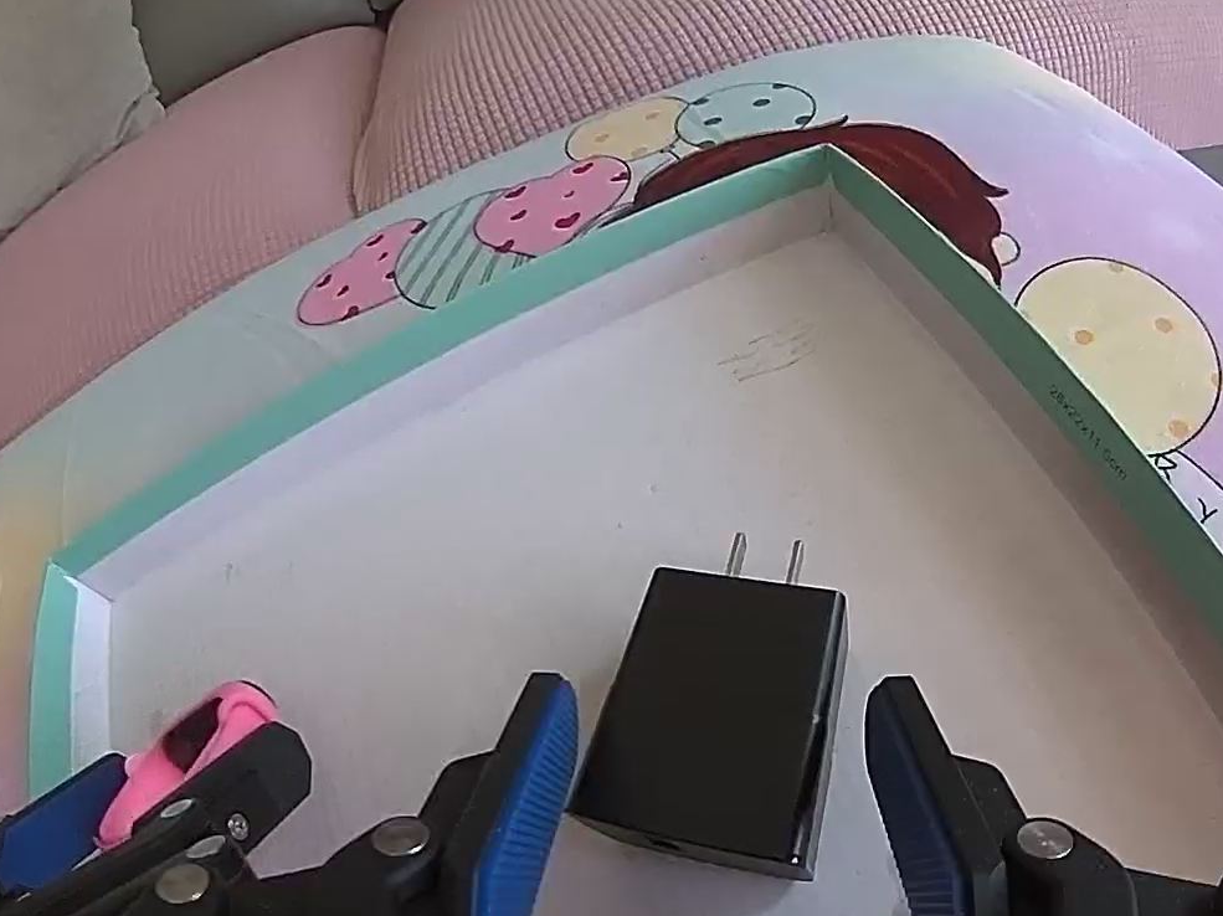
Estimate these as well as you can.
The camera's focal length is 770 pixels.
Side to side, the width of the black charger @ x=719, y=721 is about 3.9 centimetres.
